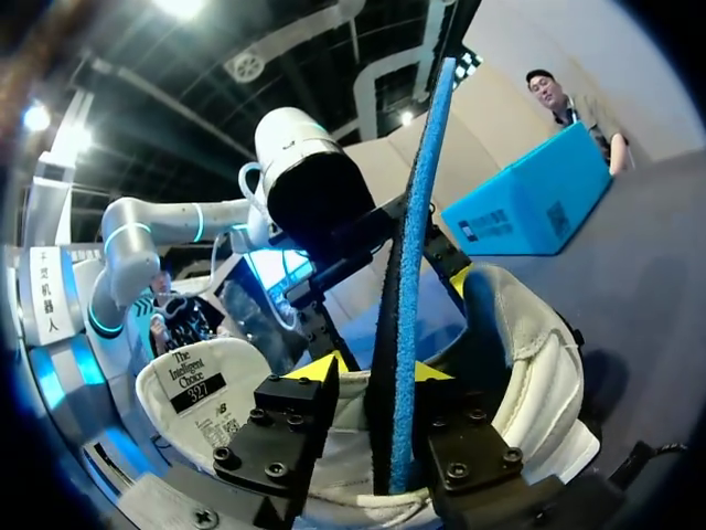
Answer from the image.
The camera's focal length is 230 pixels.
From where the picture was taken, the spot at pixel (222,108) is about 2.40 m away.
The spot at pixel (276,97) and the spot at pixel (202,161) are 1.72 m apart.
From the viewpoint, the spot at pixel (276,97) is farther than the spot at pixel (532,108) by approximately 1.67 m.
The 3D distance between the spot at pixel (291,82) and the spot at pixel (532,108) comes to 3.51 m.
